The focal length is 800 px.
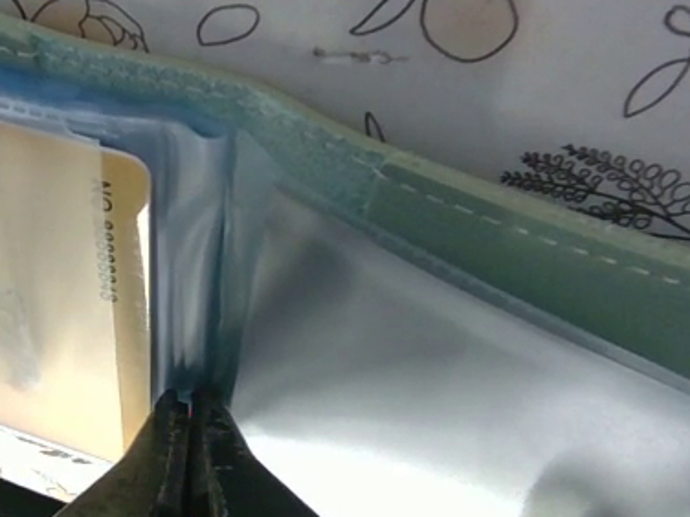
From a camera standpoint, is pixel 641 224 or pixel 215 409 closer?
pixel 641 224

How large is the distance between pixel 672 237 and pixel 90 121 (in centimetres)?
6.8

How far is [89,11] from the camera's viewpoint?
0.091 m

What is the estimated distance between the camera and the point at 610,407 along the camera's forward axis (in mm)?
112

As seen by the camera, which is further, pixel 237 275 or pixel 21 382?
pixel 21 382

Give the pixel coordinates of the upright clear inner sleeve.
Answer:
(437,389)

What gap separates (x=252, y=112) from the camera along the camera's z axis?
0.310 ft

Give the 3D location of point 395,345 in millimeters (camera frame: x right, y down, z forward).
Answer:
(7, 12, 114)

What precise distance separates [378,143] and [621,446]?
0.056m

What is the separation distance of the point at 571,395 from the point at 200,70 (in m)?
0.064

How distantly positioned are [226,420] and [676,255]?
65 millimetres

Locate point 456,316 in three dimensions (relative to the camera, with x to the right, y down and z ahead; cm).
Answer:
(1.4, 0.8, 10.7)

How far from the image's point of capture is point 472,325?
0.108 m

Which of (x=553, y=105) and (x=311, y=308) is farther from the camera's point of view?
(x=311, y=308)

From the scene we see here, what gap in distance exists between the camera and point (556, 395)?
0.112m

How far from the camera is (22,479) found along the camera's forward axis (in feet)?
0.682

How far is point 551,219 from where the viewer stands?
0.314 ft

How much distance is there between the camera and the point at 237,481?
9.4 centimetres
